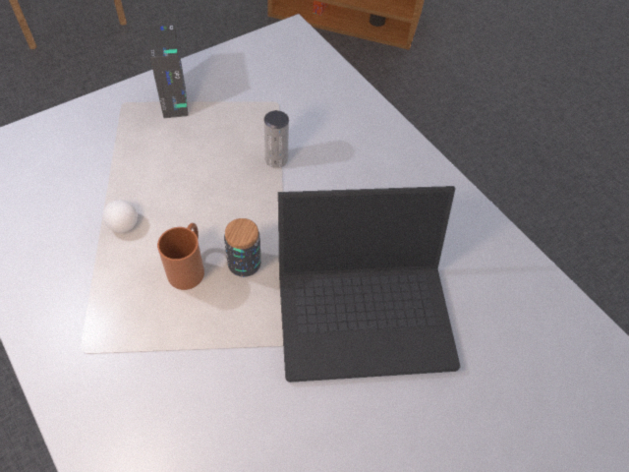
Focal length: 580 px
(1) Estimate depth: point x=463, y=202. In centimetres, please. A rough figure will do. Return JSON.
Solution: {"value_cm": 129}
(2) Give me the range from the camera to the laptop @ x=364, y=282. In centimetres, please. A rough figure will do. Return JSON.
Solution: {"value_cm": 114}
(3) which one closer to camera, point x=383, y=182 or the mug @ x=180, y=248? Return JSON.
Solution: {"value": "mug @ x=180, y=248"}
(4) What distance separates the can @ x=276, y=139 from the camera? In centimetres, please. A rough figure will do. Return JSON.
Solution: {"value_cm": 123}
(5) Check which of point x=553, y=166 and the box @ x=168, y=71 is farther from the camera. Return JSON.
Solution: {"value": "point x=553, y=166"}
(6) From the mug @ x=180, y=248, how far is the can @ x=276, y=139? In centimetres, please. A rough figure will do. Return JSON.
Solution: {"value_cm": 31}
(7) What's the as-the-crow-flies distance from the box @ x=168, y=71 to point x=464, y=185? In centimetres, please. A rough figure will do. Return JSON.
Solution: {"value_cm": 71}
